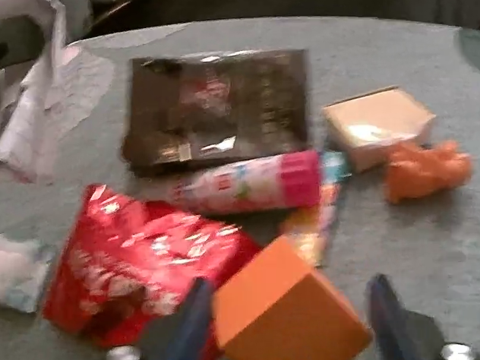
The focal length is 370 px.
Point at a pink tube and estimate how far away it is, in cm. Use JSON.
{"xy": [256, 183], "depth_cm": 15.0}
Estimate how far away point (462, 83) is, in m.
0.22
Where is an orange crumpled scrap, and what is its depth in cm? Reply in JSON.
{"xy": [429, 169], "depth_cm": 15.4}
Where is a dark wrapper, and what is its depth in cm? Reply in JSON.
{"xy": [221, 109], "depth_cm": 15.7}
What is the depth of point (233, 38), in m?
0.29
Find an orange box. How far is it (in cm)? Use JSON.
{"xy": [289, 335], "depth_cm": 9.8}
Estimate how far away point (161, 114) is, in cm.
15.0
